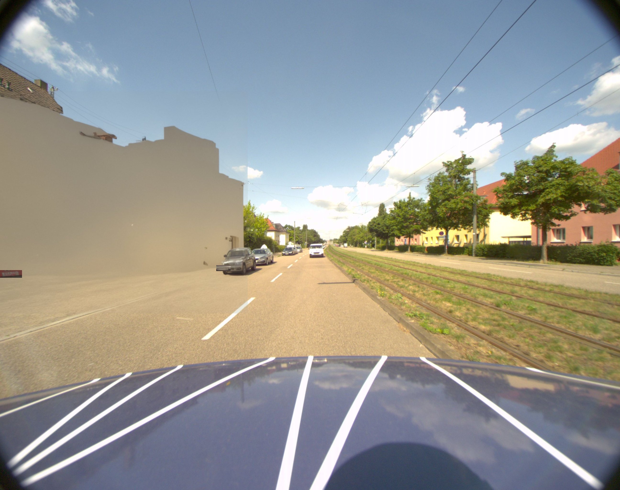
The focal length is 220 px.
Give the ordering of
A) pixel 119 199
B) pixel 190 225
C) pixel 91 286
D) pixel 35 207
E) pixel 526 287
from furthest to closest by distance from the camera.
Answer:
pixel 190 225, pixel 119 199, pixel 35 207, pixel 91 286, pixel 526 287

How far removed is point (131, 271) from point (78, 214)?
14.4ft

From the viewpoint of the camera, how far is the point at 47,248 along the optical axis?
10711 mm

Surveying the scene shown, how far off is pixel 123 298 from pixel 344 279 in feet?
28.9

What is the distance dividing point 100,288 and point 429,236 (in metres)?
51.2

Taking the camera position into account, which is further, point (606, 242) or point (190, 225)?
point (190, 225)

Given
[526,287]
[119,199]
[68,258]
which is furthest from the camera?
[119,199]

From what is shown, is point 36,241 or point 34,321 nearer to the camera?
point 34,321

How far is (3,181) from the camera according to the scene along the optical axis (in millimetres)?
9200

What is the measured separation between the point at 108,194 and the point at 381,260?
72.4 feet

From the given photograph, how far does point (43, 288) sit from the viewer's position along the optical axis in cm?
882

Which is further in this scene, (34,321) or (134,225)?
(134,225)

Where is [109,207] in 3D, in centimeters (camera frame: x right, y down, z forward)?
(-1291, -258, 1393)

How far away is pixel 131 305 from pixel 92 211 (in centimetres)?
1027

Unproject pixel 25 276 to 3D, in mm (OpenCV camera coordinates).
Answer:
(-10222, 1048, 7802)

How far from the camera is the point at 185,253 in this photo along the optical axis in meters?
21.5

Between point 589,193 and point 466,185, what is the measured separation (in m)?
13.1

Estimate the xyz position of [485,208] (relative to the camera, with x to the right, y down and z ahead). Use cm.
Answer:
(2175, -482, 2709)

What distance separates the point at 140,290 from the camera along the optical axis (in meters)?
8.86

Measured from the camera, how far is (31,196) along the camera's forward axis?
33.2ft

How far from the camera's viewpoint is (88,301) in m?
7.20

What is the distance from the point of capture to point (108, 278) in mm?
11702

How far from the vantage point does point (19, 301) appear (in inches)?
276
